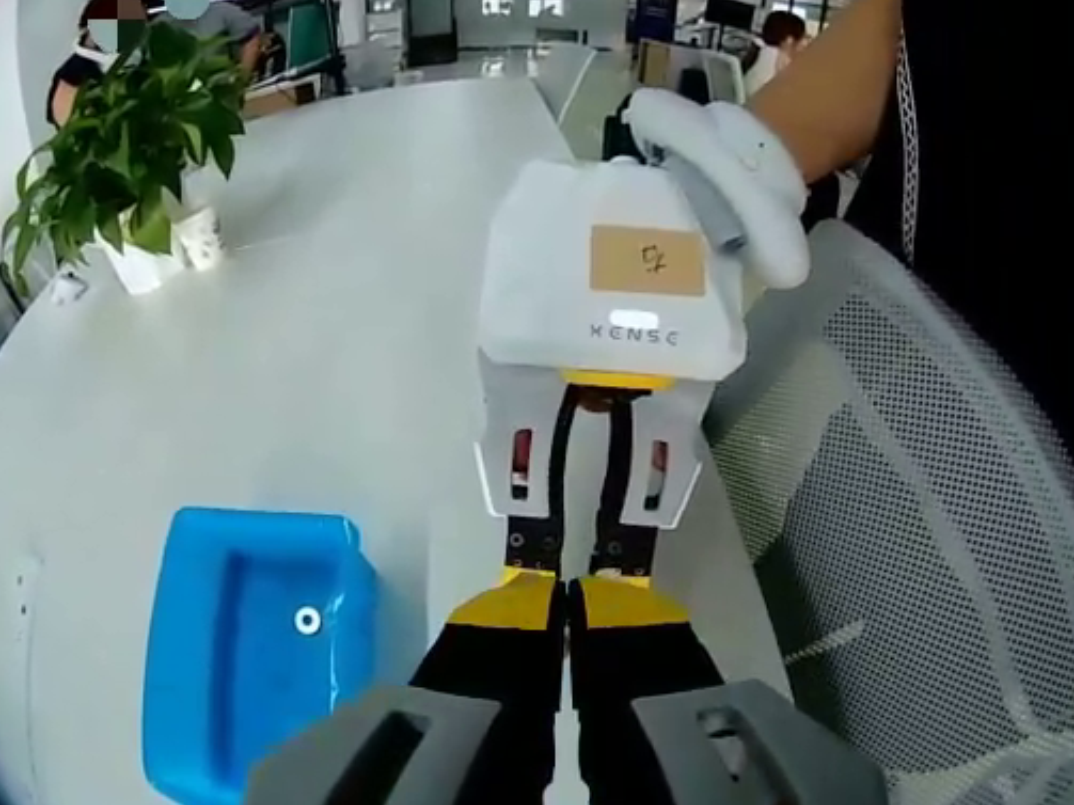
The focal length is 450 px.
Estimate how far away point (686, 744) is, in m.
0.04
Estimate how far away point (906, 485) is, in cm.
19.0
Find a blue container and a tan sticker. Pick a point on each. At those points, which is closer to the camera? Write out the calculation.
Blue container: at (263, 609), depth ~ 18.8 cm
Tan sticker: at (662, 261), depth ~ 9.3 cm
Compare the depths: 9.3 < 18.8
Closer to the camera: tan sticker
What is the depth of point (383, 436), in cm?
28.5
